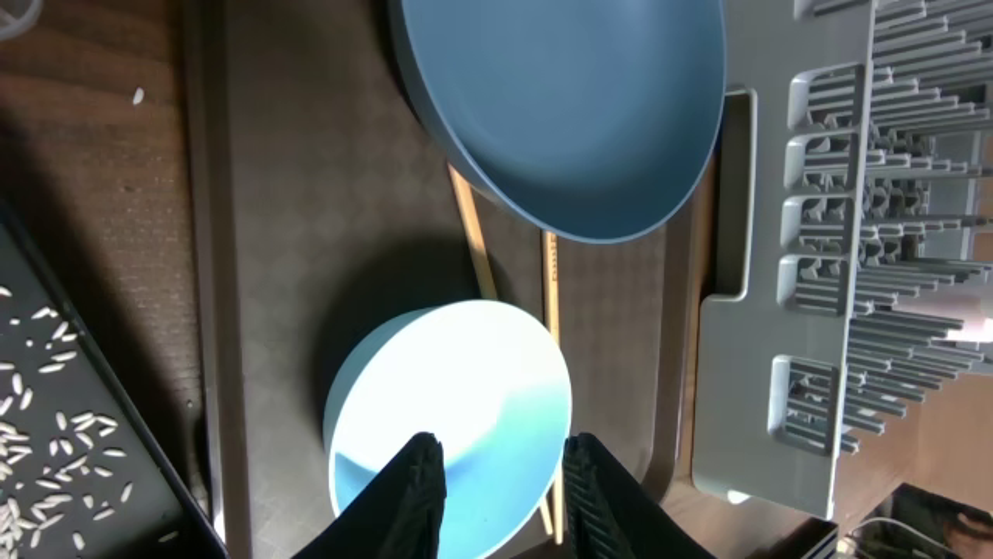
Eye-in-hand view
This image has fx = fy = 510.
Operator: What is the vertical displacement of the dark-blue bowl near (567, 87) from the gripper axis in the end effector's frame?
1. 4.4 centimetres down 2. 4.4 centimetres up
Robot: 2
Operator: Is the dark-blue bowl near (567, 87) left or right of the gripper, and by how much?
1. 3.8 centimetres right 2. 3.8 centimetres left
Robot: 1
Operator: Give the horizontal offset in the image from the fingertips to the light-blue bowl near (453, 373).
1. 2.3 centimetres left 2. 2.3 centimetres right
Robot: 1
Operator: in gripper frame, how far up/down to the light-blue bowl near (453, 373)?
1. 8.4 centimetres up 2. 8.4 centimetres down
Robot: 2
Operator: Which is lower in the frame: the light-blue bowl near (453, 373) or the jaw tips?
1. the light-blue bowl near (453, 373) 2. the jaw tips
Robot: 2
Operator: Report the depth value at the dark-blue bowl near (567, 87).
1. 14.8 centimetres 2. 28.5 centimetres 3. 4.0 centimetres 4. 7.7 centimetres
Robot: 2
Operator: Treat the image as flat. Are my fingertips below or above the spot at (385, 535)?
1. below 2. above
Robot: 2
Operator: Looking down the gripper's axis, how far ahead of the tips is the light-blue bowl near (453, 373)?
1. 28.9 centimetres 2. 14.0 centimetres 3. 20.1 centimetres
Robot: 2
